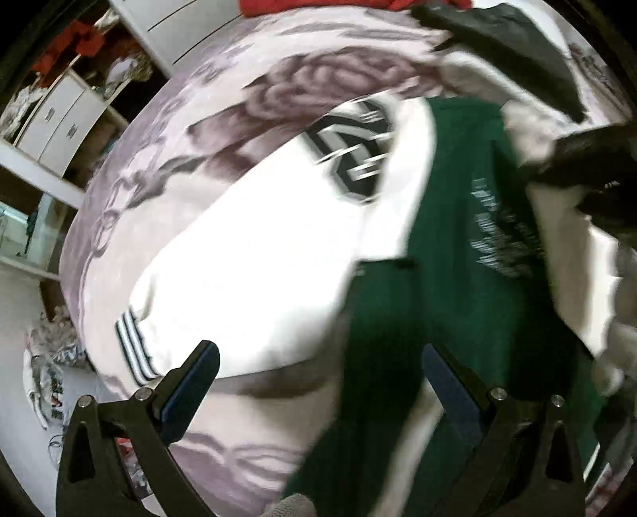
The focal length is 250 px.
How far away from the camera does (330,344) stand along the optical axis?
0.192 metres

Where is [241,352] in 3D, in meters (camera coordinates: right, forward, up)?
(-0.063, 0.180, -0.065)

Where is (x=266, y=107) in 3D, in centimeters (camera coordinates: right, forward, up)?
(-7.6, 28.1, 22.8)

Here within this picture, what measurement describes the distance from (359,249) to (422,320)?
71mm

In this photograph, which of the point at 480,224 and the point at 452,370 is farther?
the point at 480,224

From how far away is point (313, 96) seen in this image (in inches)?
10.75

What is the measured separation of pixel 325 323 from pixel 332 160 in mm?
133

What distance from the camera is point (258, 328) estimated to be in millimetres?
181

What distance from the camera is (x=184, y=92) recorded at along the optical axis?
39.2 cm

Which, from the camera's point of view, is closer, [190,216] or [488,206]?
[488,206]

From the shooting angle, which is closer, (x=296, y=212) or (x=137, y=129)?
(x=296, y=212)

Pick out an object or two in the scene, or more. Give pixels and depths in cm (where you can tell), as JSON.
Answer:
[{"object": "striped cuff", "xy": [133, 354], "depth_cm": 19.1}, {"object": "pink-grey floral cover", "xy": [319, 80], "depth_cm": 28.4}, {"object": "floor", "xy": [18, 384]}, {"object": "green varsity jacket", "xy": [458, 239], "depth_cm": 17.2}]

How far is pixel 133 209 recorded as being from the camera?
30.1 cm

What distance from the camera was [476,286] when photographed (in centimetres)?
16.0

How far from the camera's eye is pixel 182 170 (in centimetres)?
28.5

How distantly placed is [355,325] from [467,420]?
0.392 feet

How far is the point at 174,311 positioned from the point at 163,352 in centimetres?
4.4

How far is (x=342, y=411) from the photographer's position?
169mm
